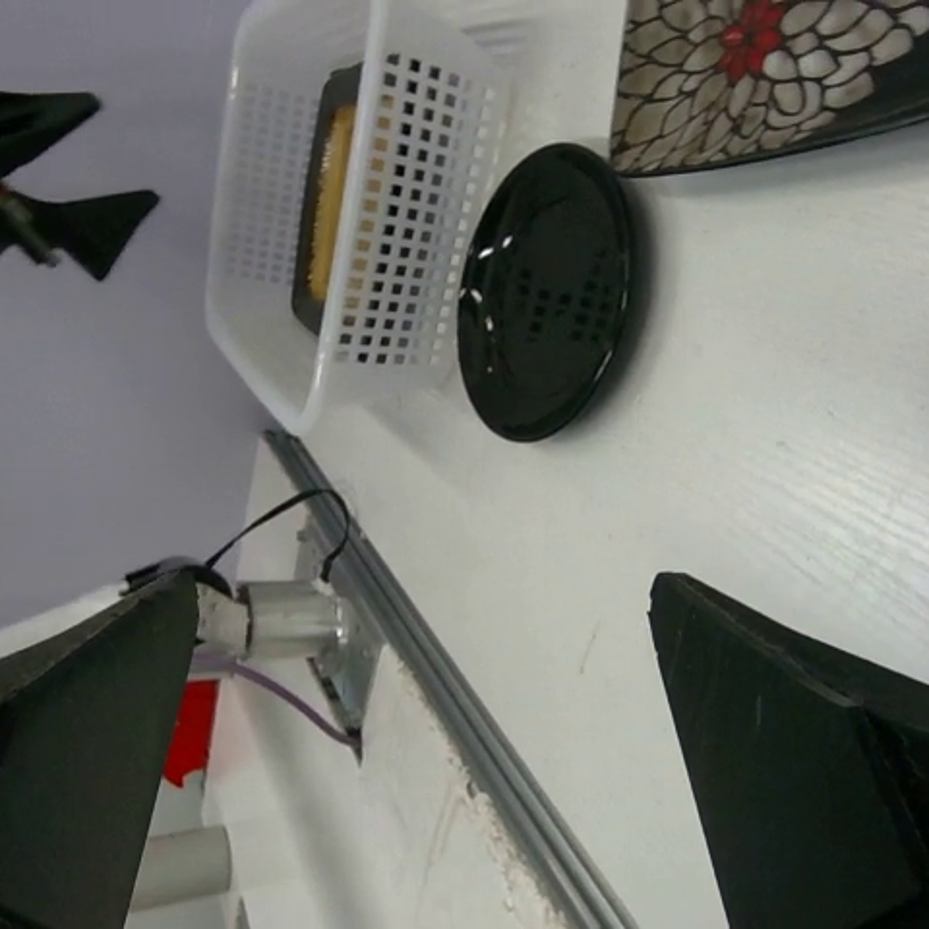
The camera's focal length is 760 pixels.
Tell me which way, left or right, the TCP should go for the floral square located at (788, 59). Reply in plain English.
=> With respect to the fingers, the floral square located at (788, 59) is located on the right.
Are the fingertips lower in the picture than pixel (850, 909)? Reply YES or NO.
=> NO.
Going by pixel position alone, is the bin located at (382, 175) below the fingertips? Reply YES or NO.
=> NO.
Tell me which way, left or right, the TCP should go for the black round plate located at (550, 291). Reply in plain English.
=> With respect to the fingers, the black round plate located at (550, 291) is located on the right.
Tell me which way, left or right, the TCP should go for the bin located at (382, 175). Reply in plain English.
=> With respect to the fingers, the bin located at (382, 175) is located on the left.
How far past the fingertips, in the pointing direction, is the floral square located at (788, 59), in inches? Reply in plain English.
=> For the fingertips to be even with the floral square located at (788, 59), the arm must advance 8 in.
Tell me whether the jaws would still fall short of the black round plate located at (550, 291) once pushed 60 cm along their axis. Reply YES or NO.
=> NO
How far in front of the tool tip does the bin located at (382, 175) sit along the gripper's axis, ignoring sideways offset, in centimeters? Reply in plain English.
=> The bin located at (382, 175) lies ahead of the gripper tips, along the gripper axis, by 30 cm.
